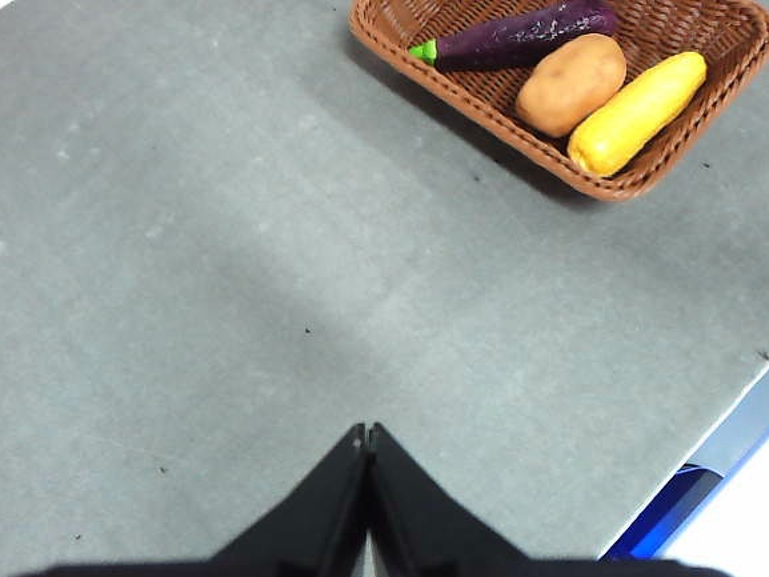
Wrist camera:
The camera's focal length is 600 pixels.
the yellow corn cob at (613,133) measured width ... 45 millimetres.
the potato at (575,80) span ... 93 millimetres.
lens-to-yellow corn cob at (613,133) distance ... 447 millimetres.
